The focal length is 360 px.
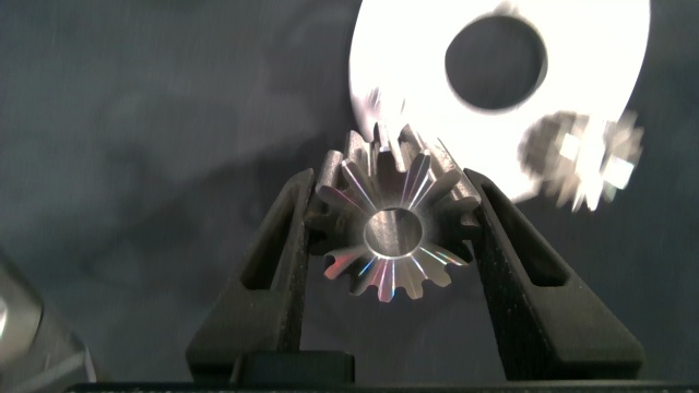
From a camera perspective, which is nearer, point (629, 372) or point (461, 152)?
point (629, 372)

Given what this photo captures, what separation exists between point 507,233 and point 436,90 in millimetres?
105

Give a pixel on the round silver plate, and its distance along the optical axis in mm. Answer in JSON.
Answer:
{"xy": [591, 75], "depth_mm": 175}

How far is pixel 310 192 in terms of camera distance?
107 mm

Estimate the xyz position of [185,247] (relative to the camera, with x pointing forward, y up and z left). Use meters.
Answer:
(0.213, -0.030, 0.102)

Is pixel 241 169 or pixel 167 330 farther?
pixel 167 330

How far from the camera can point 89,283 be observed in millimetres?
222

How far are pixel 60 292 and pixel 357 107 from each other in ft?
0.728

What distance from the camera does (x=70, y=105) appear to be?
18.5cm

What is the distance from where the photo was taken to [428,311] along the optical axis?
22.8cm

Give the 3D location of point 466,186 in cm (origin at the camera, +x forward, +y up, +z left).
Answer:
(9.9, 0.3, -3.1)

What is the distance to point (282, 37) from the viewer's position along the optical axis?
0.172 m

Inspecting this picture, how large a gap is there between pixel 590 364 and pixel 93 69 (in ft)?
0.755

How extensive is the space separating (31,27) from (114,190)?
86 millimetres

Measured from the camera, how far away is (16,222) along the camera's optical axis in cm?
20.8

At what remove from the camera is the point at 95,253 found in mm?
215

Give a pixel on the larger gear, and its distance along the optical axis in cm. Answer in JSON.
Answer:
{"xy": [390, 228], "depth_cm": 10.5}

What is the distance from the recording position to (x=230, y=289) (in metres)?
0.075

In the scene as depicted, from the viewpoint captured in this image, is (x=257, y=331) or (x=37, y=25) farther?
(x=37, y=25)
